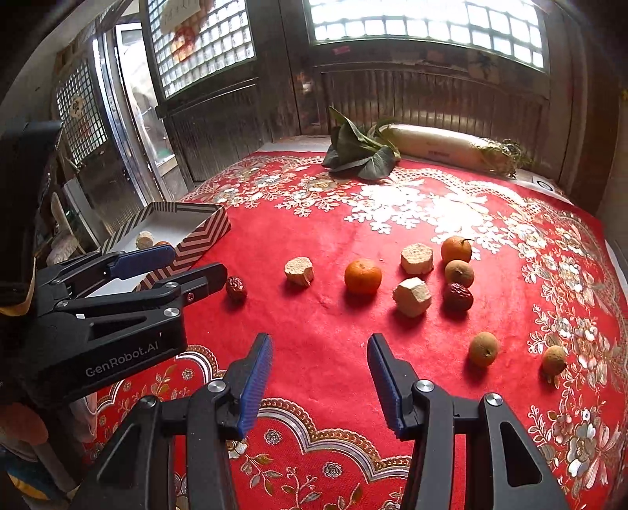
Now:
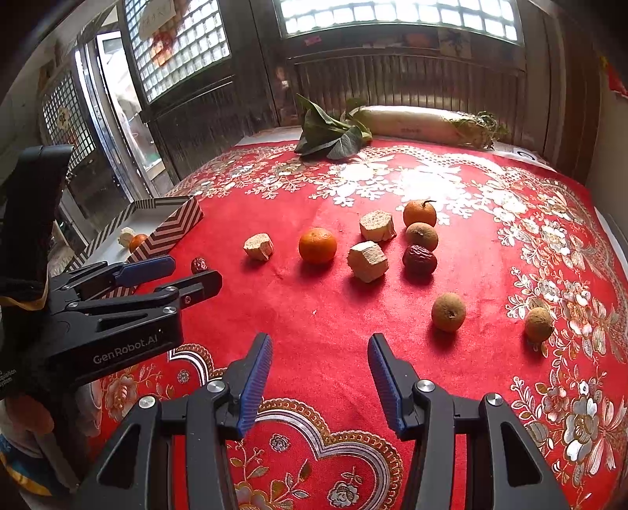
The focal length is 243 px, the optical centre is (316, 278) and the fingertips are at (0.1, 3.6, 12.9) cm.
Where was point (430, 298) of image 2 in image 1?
[465, 334]
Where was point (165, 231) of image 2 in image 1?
[192, 242]
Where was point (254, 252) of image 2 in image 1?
[295, 277]
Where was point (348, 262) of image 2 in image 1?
[393, 296]
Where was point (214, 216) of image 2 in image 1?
[243, 229]
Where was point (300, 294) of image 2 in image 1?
[346, 326]
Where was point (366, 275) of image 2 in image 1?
[411, 311]
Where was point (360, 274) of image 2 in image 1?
[405, 309]
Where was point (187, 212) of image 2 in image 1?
[215, 223]
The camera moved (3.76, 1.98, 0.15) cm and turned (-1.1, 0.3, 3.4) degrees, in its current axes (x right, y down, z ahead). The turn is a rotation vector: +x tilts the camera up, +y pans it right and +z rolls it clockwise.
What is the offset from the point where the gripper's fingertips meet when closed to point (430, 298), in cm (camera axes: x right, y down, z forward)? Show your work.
Same point in image 1: (465, 334)
Lens distortion: too large to triangulate
Depth by eye ≈ 16.4 cm
Right of the camera ≈ 8.4 cm
Down from the camera ≈ 1.4 cm
Offset = (right, down, depth) - fingertips = (8.4, 1.4, 16.4) - (0.1, 3.6, 12.9) = (8.3, -2.2, 3.5) cm
Between the fingers? no
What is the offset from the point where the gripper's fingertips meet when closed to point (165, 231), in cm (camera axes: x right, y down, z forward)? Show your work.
Same point in image 1: (192, 242)
Lens distortion: too large to triangulate
Depth by eye ≈ 25.5 cm
Right of the camera ≈ -18.8 cm
Down from the camera ≈ -5.9 cm
Offset = (right, down, depth) - fingertips = (-18.8, -5.9, 25.5) - (0.1, 3.6, 12.9) = (-18.9, -9.5, 12.6) cm
Between the fingers? no
